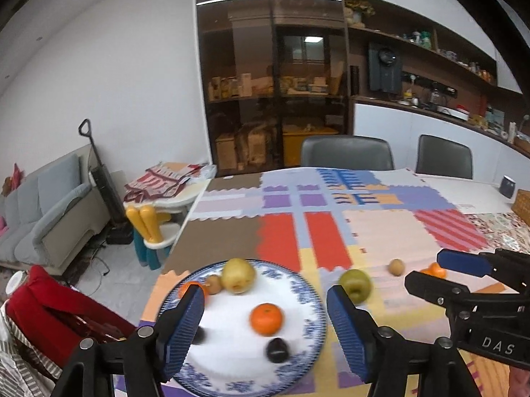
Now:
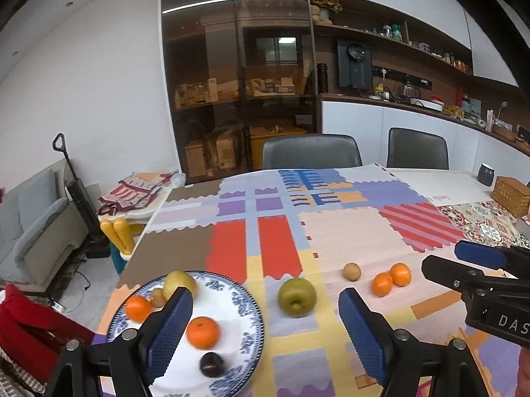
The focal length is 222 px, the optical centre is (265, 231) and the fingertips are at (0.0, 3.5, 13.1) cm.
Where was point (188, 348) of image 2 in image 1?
[250, 335]
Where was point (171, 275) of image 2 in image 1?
[231, 262]
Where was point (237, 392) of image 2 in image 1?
[303, 376]
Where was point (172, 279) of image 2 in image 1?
[233, 266]
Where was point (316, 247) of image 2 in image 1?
[362, 243]
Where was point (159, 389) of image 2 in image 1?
[221, 377]
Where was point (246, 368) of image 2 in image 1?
[311, 352]
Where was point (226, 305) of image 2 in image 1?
[285, 293]
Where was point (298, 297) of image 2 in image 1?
[359, 287]
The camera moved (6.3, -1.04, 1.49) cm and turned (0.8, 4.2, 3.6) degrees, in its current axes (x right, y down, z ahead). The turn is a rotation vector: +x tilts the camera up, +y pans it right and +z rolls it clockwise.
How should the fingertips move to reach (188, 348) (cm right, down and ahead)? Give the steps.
In image 1: (250, 335)
Lens distortion: too large to triangulate
Estimated depth ≈ 22.9 cm
Right of the camera ≈ -9.4 cm
Down from the camera ≈ 14.1 cm
From the fingertips = (right, down, depth) − fingertips = (-9.4, 14.1, 22.9) − (0.0, 3.5, 13.1) = (-9.4, 10.6, 9.8) cm
Between the fingers? no
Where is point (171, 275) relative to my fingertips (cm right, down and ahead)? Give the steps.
In image 1: (231, 262)
Lens distortion: too large to triangulate
Estimated depth ≈ 27.6 cm
Right of the camera ≈ -12.7 cm
Down from the camera ≈ 5.9 cm
From the fingertips = (right, down, depth) − fingertips = (-12.7, 5.9, 27.6) − (0.0, 3.5, 13.1) = (-12.7, 2.4, 14.5) cm
Between the fingers? no
